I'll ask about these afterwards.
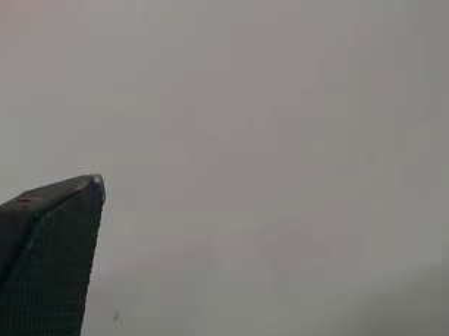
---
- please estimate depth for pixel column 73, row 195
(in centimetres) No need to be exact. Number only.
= 9
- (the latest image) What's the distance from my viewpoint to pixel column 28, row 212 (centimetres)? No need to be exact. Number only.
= 8
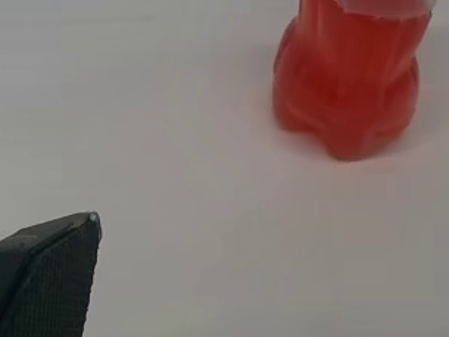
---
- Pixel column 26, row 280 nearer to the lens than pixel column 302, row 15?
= Yes.
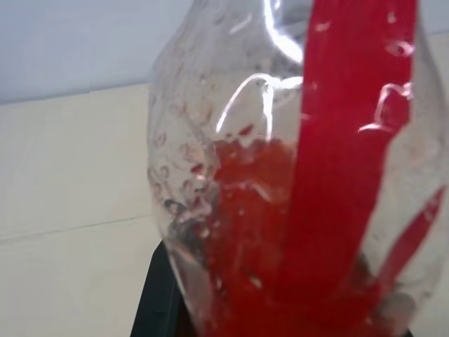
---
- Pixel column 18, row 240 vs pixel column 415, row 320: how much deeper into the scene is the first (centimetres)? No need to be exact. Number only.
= 8
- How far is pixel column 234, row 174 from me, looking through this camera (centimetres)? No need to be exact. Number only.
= 15
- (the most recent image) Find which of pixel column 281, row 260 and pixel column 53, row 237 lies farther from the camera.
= pixel column 53, row 237
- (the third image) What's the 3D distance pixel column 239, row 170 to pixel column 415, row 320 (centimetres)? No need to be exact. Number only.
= 12
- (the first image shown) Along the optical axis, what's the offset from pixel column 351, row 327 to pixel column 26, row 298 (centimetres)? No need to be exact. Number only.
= -5
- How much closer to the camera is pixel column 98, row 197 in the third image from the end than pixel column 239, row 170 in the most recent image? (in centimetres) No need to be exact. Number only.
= 5
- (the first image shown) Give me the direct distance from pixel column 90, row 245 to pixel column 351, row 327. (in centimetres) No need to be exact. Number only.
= 6
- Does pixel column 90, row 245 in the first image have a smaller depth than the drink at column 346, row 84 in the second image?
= Yes.
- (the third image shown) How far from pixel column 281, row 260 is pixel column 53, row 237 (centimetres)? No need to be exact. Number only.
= 21
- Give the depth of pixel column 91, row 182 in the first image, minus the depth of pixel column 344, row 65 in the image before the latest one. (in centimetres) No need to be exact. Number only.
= -11
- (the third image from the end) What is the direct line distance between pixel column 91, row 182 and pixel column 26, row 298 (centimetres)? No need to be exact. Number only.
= 3
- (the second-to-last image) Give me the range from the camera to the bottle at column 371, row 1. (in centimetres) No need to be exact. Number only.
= 20
